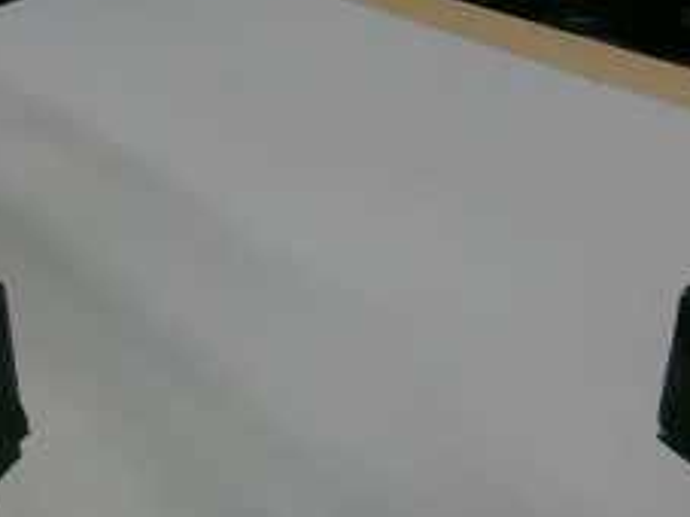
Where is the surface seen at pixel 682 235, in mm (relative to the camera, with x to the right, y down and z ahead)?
(152, -10, 315)

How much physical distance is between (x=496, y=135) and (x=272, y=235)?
0.480 feet

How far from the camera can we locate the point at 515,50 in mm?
491

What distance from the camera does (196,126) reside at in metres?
0.38

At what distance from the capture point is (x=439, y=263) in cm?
29.9

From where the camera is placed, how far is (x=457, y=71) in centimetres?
42.8

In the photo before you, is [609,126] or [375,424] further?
[609,126]

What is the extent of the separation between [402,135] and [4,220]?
0.21 metres

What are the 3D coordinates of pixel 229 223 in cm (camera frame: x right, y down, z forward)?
(-5.6, -1.7, 31.5)

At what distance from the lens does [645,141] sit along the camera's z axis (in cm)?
37.1

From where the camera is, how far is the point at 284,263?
29.6 cm

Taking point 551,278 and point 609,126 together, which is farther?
point 609,126

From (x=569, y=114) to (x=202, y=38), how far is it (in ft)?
0.82

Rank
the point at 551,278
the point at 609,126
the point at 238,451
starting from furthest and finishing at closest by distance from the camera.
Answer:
the point at 609,126
the point at 551,278
the point at 238,451

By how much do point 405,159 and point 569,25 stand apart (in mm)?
1733

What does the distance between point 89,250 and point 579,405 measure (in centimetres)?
21.6

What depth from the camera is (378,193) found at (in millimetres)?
334

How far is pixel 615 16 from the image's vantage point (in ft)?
5.90

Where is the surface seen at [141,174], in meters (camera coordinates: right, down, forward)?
(-0.108, -0.044, 0.341)

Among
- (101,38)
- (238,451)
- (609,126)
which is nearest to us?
(238,451)

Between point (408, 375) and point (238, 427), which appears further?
point (408, 375)

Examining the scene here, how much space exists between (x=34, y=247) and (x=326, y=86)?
203mm

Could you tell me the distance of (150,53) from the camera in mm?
441
